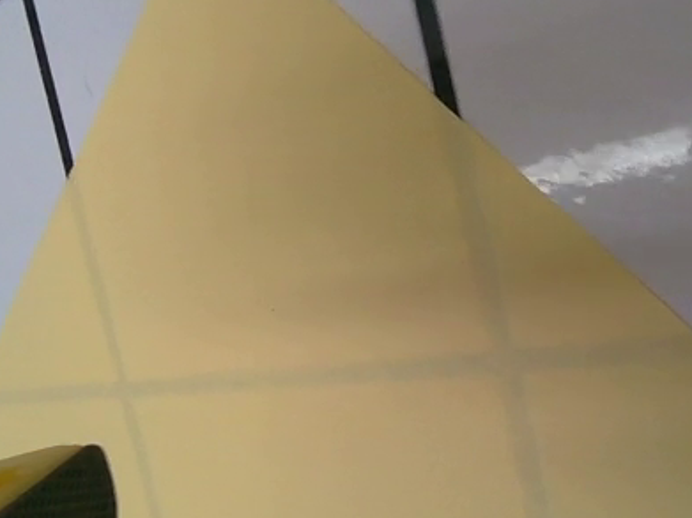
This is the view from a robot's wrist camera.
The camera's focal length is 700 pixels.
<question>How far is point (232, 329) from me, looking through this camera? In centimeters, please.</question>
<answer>15</answer>
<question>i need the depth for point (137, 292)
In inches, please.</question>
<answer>7</answer>
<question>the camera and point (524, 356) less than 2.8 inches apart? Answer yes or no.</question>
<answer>No.</answer>
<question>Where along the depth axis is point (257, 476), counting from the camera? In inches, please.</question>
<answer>6</answer>
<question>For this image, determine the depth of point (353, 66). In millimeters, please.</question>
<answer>121</answer>
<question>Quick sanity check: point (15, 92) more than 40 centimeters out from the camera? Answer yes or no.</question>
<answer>No.</answer>
